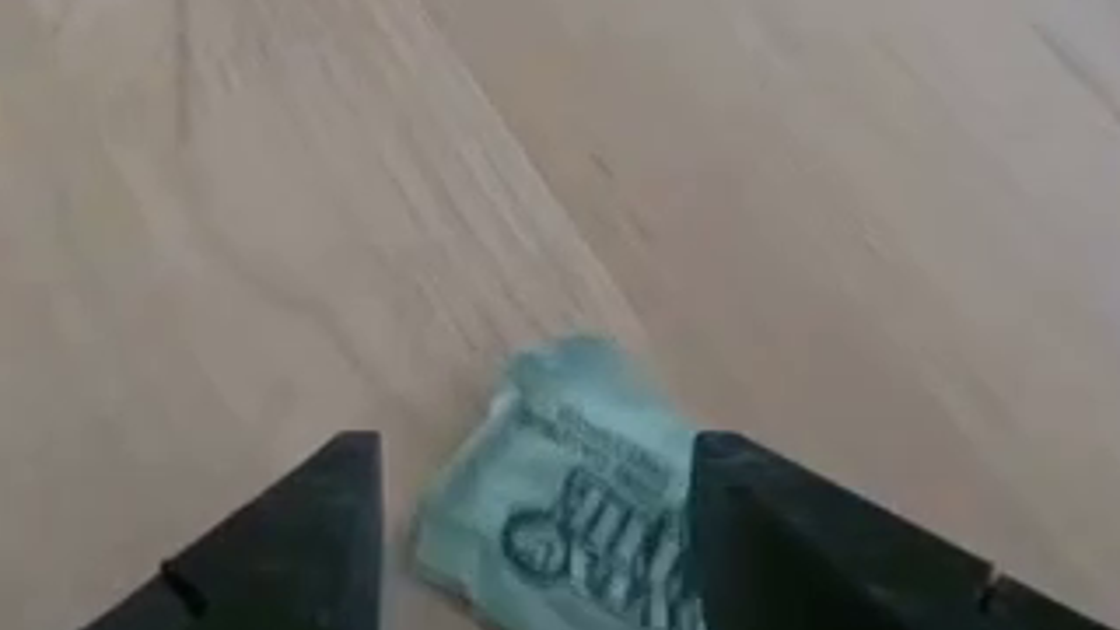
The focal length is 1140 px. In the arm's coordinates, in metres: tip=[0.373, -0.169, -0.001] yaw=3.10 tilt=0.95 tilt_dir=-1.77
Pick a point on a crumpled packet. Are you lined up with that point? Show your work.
Crumpled packet: pixel (593, 565)
Going straight down, the gripper lands at: (511, 502)
Offset right in the picture ≈ 0.008 m
Offset up in the picture ≈ -0.006 m
Picture right, in the arm's axes = (cos(yaw), sin(yaw)) = (cos(3.10), sin(3.10)) = (-0.999, 0.042)
Picture up, in the arm's axes = (-sin(yaw), cos(yaw)) = (-0.042, -0.999)
Move = offset right × picture right + offset up × picture up = 0.008 × (-0.999, 0.042) + (-0.006) × (-0.042, -0.999) = (-0.008, 0.006) m
Target = tip + move = (0.373, -0.169) + (-0.008, 0.006) = (0.365, -0.163) m
Length of the move = √((-0.008)² + 0.006²) = 0.010 m
Lined up (within 0.02 m)? 0.010 < 0.02, so yes
